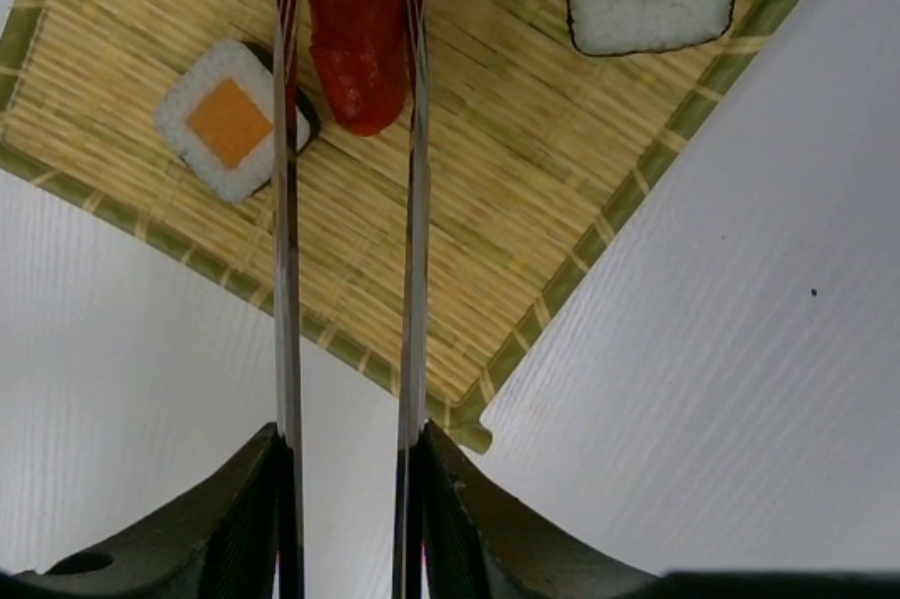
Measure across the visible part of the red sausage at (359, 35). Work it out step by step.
True size ~ 2.8 cm
Edge pixels: (311, 37), (406, 34)
Size in the image = sqrt((406 - 311)**2 + (37 - 34)**2) = 95 px
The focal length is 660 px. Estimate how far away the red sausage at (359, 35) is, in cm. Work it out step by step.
Depth = focal length * true size / size in the image = 660 * 2.8 / 95 = 19.5 cm
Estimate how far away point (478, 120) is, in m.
0.213
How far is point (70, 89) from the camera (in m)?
0.225
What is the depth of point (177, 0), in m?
0.213
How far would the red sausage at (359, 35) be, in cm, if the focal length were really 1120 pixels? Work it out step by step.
Depth = focal length * true size / size in the image = 1120 * 2.8 / 95 = 33.0 cm
